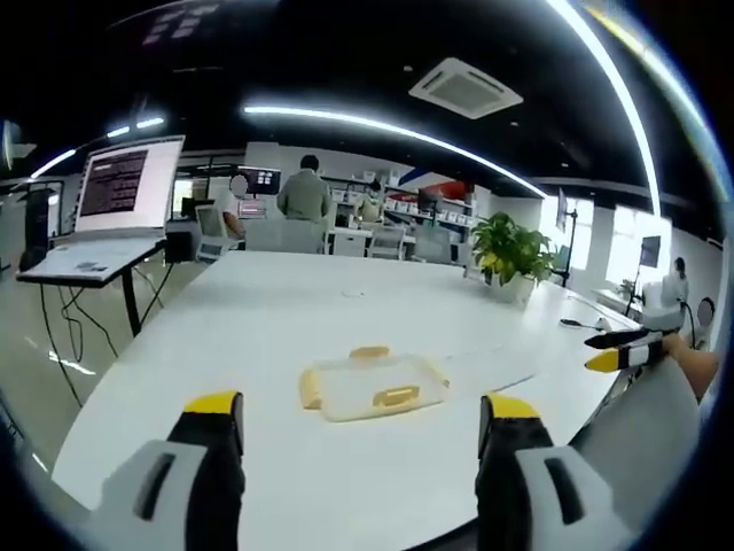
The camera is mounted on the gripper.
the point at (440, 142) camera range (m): 4.09
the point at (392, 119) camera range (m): 3.60
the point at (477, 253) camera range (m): 0.96
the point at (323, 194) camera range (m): 2.47
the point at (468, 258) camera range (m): 1.08
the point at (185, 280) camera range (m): 2.66
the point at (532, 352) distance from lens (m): 0.44
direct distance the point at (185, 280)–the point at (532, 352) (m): 3.58
